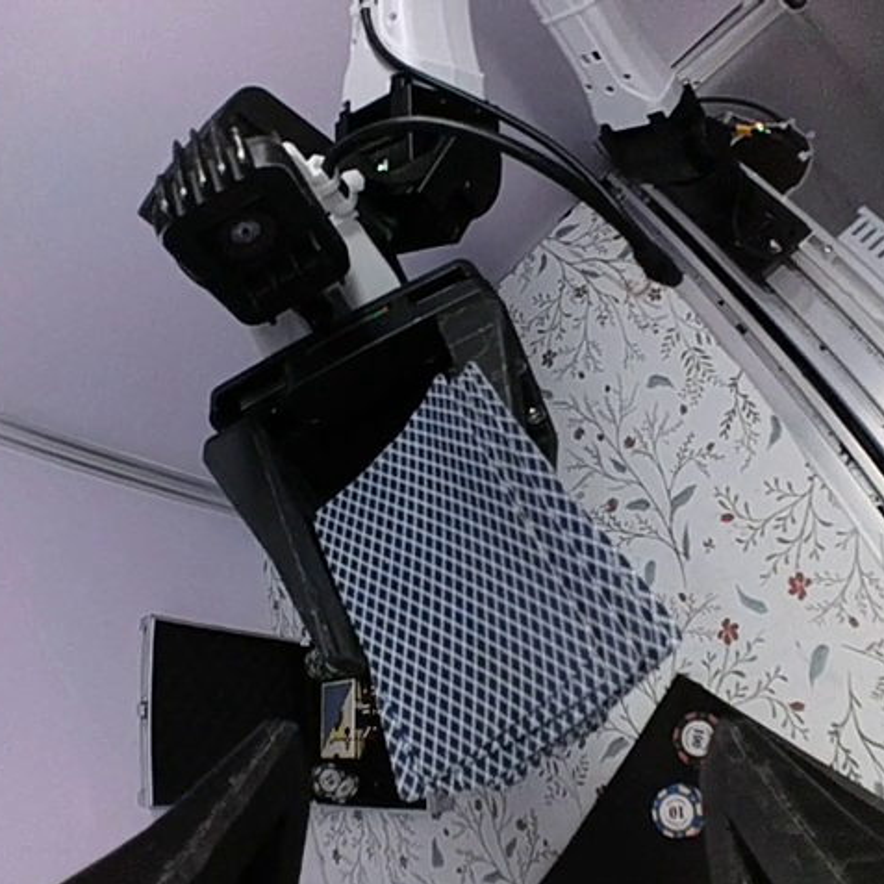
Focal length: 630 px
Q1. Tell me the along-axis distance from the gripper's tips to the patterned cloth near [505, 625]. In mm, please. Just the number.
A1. 41

